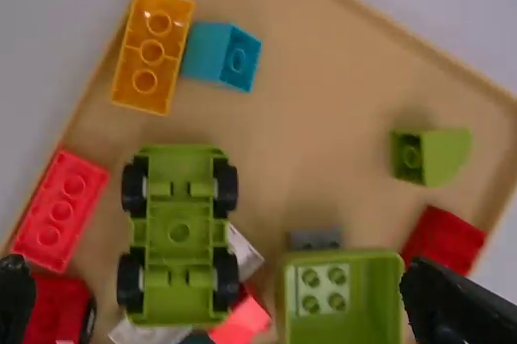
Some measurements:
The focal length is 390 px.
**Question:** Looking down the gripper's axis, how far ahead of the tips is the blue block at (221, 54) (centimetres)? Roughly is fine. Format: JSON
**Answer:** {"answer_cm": 14}

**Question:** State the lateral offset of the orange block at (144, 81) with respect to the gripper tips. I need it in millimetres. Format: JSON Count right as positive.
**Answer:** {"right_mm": -39}

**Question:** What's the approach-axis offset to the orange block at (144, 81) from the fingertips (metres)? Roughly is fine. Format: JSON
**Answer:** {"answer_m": 0.14}

